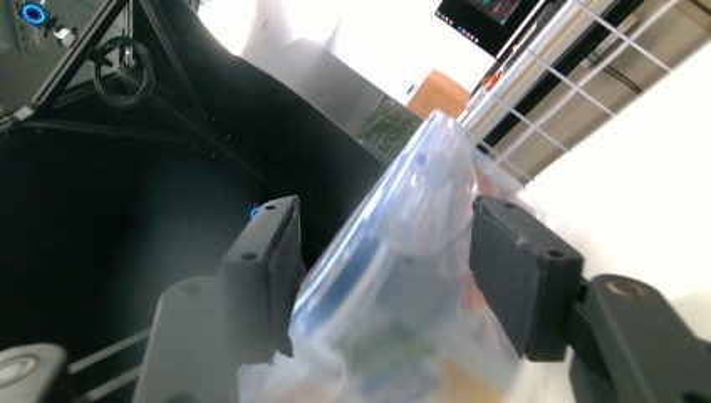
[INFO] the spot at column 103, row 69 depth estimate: 1.4m
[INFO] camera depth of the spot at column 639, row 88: 1.0m
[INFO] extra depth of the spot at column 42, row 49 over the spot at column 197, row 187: 1.0m
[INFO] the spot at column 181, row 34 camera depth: 1.4m
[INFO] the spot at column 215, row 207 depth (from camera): 1.5m
